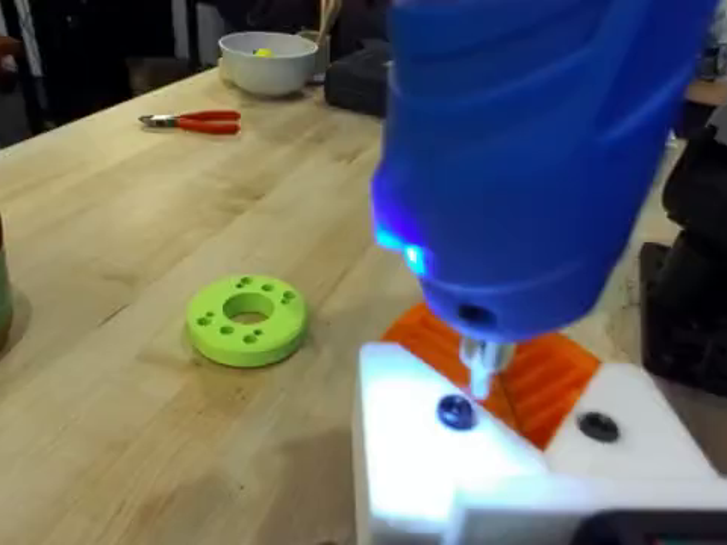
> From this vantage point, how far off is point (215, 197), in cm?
Approximately 58.2 cm
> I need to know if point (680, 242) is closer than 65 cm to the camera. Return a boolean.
True
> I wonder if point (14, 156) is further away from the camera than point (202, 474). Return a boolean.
True
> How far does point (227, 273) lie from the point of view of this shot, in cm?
Approximately 47.2 cm
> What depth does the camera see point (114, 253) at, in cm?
Approximately 47.7 cm
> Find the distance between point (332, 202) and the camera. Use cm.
Approximately 59.8 cm
